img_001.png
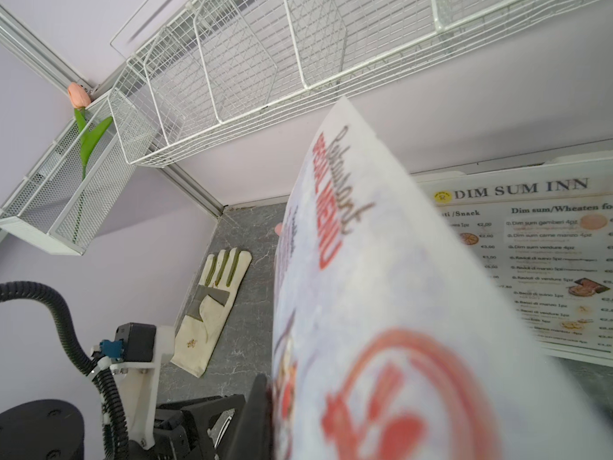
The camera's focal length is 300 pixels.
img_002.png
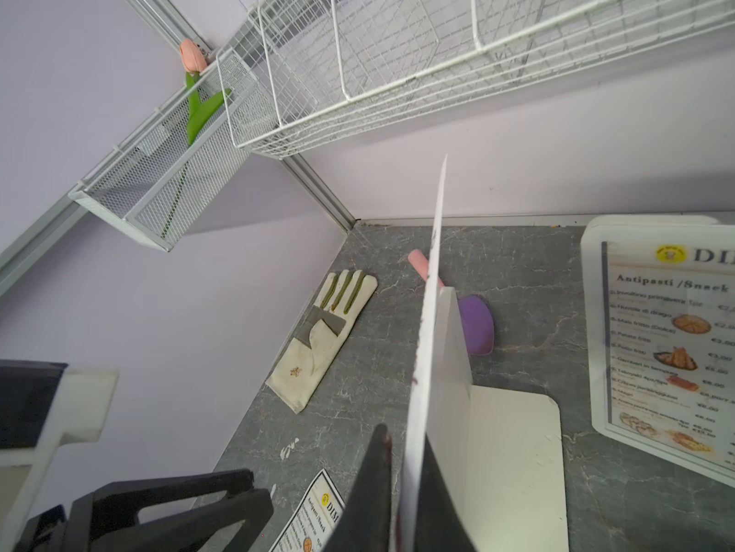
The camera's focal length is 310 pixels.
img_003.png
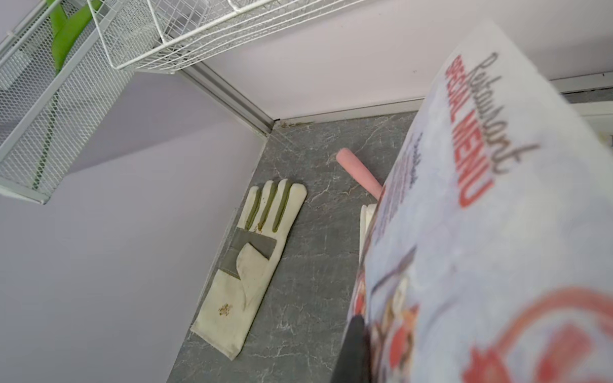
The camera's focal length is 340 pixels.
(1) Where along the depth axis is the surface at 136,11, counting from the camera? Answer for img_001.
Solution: About 41.1 cm
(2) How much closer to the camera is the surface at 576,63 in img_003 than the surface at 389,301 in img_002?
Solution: 20.9 cm
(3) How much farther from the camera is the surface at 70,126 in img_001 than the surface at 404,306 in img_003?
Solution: 44.6 cm
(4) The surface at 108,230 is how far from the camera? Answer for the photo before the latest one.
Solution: About 50.5 cm
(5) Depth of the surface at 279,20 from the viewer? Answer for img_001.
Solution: About 38.9 cm
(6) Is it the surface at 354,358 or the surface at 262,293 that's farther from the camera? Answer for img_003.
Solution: The surface at 262,293
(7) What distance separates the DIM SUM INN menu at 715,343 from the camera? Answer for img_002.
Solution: About 16.3 cm
